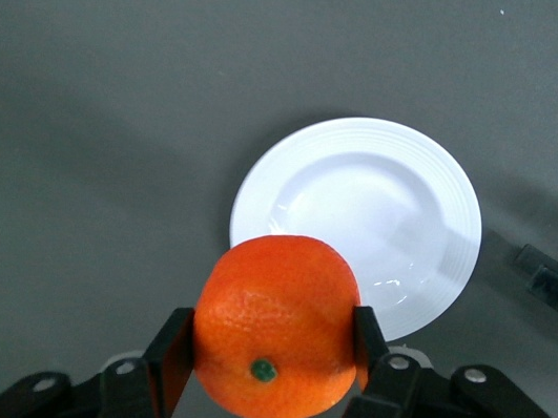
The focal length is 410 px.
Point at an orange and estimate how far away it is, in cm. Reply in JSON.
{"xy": [272, 332], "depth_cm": 13.3}
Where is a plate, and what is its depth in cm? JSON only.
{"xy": [366, 185], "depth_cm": 36.2}
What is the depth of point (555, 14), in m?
0.327
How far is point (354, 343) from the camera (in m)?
0.146
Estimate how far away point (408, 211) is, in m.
0.366
